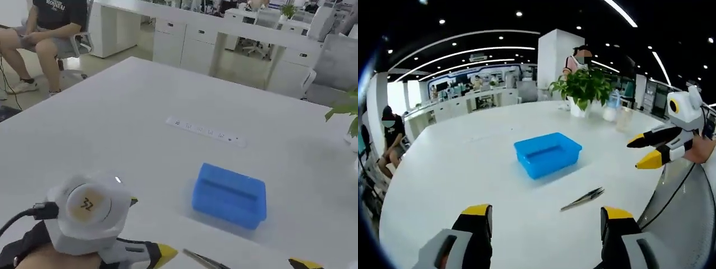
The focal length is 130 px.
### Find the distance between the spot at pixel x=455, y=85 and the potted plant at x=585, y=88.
512 centimetres.

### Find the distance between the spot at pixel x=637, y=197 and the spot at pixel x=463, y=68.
589 centimetres.

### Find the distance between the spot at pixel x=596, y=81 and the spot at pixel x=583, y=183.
60 centimetres.

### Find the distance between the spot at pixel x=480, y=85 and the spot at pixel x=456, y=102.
283 centimetres.

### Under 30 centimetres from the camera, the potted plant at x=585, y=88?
No.

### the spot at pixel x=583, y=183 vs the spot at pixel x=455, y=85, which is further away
The spot at pixel x=455, y=85.

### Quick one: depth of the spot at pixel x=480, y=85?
440 centimetres.

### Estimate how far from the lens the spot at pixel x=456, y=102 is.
202 centimetres.

